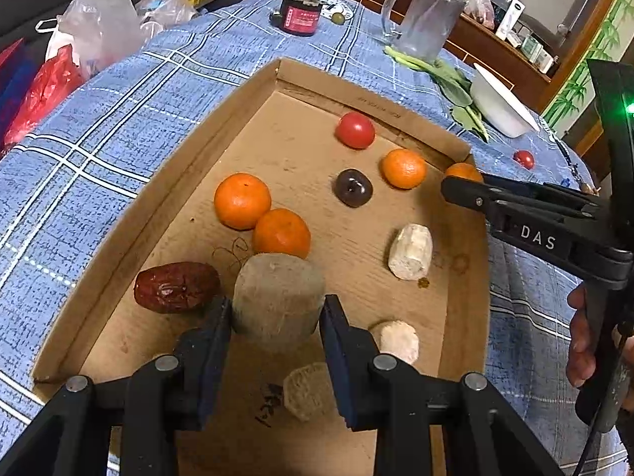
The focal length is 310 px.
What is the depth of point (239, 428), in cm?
12.6
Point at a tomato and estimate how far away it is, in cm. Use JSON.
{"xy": [353, 130], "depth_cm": 23.8}
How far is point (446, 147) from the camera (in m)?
0.253
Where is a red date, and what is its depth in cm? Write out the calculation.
Pixel: (181, 287)
Opposite edges: (173, 262), (180, 312)
Apparent size = sqrt((180 - 173)**2 + (312 - 262)**2) = 50 px
Actual size ~ 2.4 cm
Depth = focal length * actual size / apparent size = 310 * 2.4 / 50 = 14.9 cm
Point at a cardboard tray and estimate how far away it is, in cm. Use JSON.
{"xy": [281, 470], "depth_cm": 11.7}
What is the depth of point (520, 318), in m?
0.197
